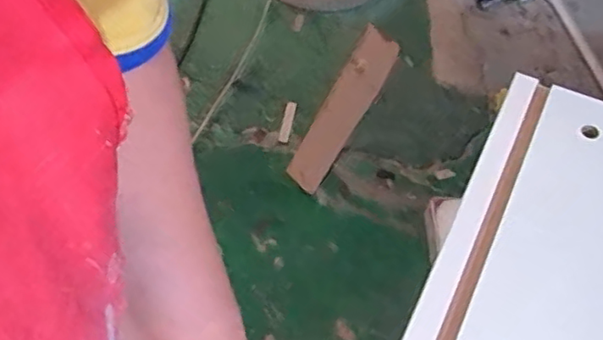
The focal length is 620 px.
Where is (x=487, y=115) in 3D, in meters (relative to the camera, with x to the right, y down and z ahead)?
(0.439, -0.128, 1.476)

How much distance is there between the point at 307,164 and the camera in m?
1.390

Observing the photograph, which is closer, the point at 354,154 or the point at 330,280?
the point at 330,280

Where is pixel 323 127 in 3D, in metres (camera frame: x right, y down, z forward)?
(0.051, -0.099, 1.457)

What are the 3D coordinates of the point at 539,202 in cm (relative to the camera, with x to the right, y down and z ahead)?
(20.3, 2.7, 53.5)

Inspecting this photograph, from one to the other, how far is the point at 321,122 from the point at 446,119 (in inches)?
11.44

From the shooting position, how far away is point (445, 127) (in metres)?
1.428

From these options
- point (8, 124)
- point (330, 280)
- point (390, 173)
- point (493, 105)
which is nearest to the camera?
point (8, 124)

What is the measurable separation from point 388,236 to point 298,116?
1.200ft

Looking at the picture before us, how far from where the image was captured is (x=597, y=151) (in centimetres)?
48.2

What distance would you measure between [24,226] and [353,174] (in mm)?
1246

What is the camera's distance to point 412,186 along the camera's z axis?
1407mm

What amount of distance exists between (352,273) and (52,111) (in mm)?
1116

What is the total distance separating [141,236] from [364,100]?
1.302 m

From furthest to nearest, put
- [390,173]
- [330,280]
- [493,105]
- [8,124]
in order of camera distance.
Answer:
[493,105] → [390,173] → [330,280] → [8,124]

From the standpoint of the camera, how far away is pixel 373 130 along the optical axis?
1490 millimetres

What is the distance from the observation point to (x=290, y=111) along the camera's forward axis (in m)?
1.459

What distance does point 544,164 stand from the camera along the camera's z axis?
0.511m

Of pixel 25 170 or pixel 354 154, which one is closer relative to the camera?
pixel 25 170

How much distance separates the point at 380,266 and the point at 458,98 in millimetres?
500

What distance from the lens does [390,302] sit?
119.6cm

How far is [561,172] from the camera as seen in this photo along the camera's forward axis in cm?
50.8

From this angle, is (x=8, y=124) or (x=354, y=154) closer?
(x=8, y=124)
